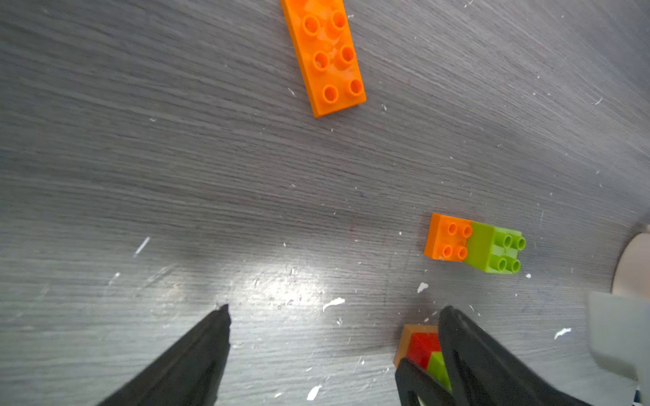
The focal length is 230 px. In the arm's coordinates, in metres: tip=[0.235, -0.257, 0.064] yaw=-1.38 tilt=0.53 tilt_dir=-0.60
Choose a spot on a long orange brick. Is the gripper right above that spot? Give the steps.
Long orange brick: pixel (325, 57)
Going straight down, the gripper lands at: (299, 274)
Offset right in the picture ≈ 0.011 m
Offset up in the picture ≈ 0.116 m
Picture right, in the arm's axes = (cos(yaw), sin(yaw)) = (cos(-1.38), sin(-1.38)) = (0.190, -0.982)
Picture up, in the arm's axes = (-sin(yaw), cos(yaw)) = (0.982, 0.190)
Move = offset right × picture right + offset up × picture up = 0.011 × (0.190, -0.982) + 0.116 × (0.982, 0.190) = (0.116, 0.011) m
Goal = tip + move = (0.235, -0.257) + (0.116, 0.011) = (0.351, -0.246) m
Distance to move = √(0.116² + 0.011²) = 0.117 m
Lined up (within 0.02 m)? 0.117 ≥ 0.02, so no
